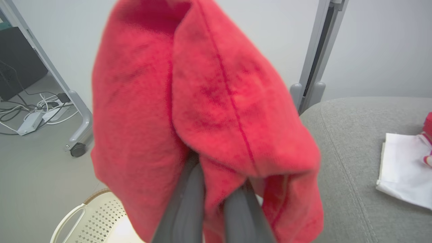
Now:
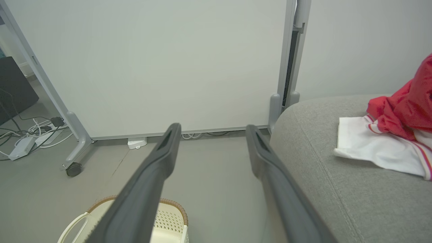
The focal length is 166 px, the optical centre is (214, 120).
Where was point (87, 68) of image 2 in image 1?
[85, 43]
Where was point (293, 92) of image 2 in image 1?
[318, 82]
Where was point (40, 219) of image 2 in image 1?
[44, 199]
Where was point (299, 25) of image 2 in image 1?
[338, 1]
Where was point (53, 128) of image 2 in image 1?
[60, 104]
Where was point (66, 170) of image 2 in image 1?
[70, 150]
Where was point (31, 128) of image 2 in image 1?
[39, 103]
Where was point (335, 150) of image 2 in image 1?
[379, 183]
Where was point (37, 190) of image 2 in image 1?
[43, 169]
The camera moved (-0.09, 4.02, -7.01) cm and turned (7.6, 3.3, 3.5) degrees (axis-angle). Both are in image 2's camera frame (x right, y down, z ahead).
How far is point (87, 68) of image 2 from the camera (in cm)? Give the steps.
Same point in image 1: (85, 43)
Lens distortion: too large to triangulate
Depth ≈ 63.5 cm
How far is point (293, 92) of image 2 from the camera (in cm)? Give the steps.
Same point in image 1: (318, 82)
Lens distortion: small
Corrected for the turn = (318, 82) rotated by (-7.6, -3.3, -3.5) degrees = (301, 100)
Shift in x = 301 - 293 = 8 px, too small to triangulate
Depth ≈ 68.4 cm
